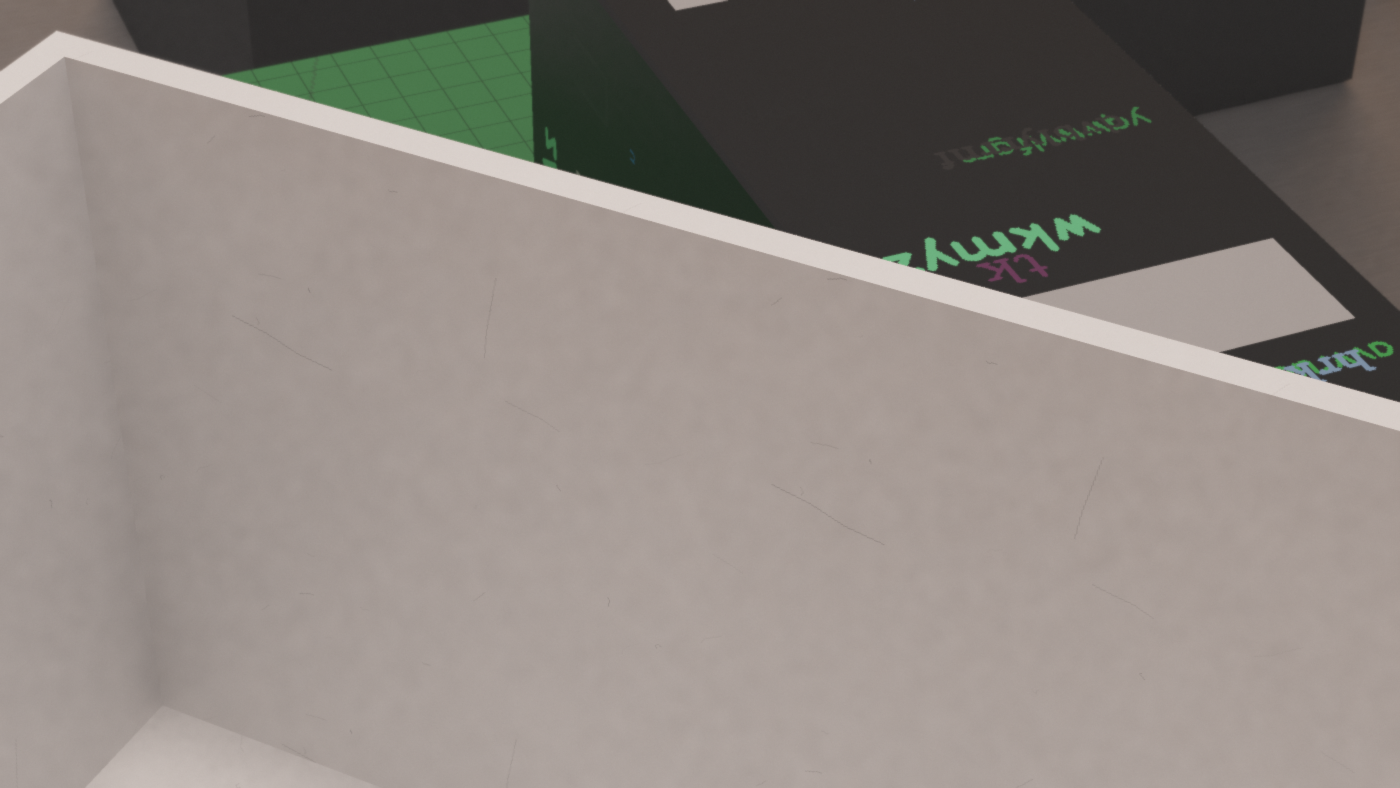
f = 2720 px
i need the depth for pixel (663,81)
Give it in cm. about 45.1 cm
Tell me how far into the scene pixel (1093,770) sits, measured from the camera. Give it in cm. about 34.4 cm
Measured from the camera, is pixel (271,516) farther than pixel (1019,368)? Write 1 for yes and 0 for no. 1
